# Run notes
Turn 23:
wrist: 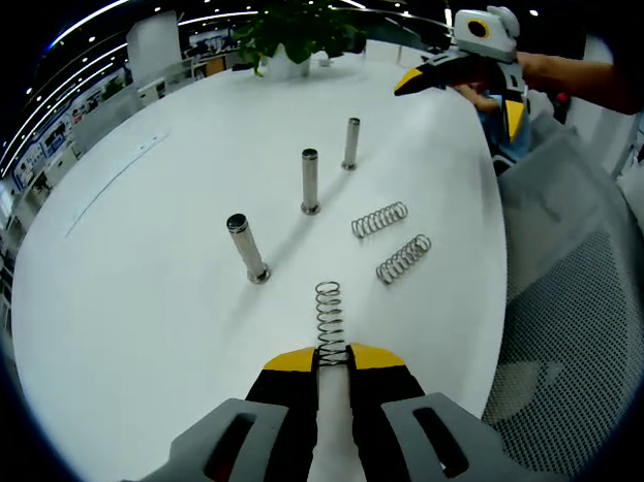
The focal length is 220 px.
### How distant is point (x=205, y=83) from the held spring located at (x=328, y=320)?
102.3 cm

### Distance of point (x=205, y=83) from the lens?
65.0 cm

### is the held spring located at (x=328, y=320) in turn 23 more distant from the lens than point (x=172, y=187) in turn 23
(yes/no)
no

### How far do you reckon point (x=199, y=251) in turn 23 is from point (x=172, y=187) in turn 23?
12.1 cm

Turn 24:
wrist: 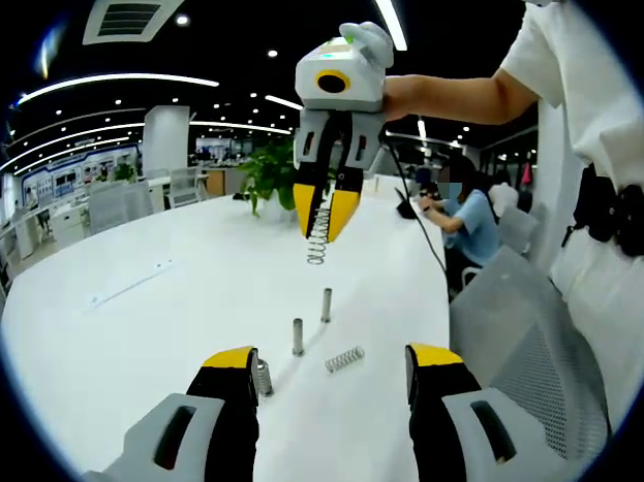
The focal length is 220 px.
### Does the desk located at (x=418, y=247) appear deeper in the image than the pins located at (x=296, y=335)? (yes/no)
yes

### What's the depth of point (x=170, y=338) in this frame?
24.3 cm

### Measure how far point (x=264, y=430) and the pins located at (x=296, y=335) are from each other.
12.2 cm

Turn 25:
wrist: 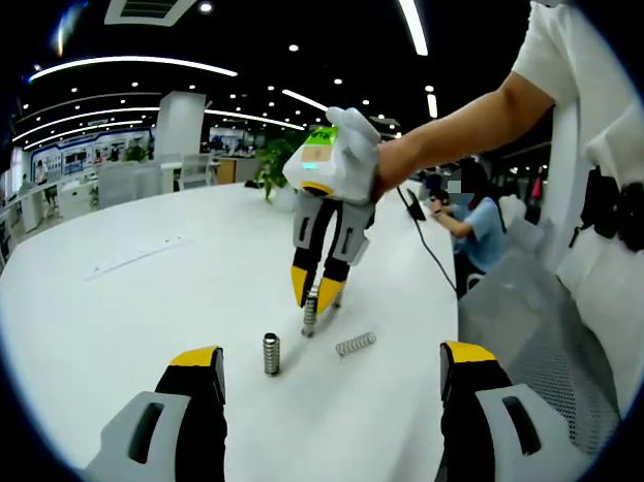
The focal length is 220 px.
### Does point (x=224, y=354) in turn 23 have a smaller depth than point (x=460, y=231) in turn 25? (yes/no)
yes

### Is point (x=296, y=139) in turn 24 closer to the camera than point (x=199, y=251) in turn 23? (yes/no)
no

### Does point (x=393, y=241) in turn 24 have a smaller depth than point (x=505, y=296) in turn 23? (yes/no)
no

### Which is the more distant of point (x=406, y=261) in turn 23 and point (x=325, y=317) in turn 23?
point (x=406, y=261) in turn 23

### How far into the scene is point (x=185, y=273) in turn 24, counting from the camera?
41.2 cm

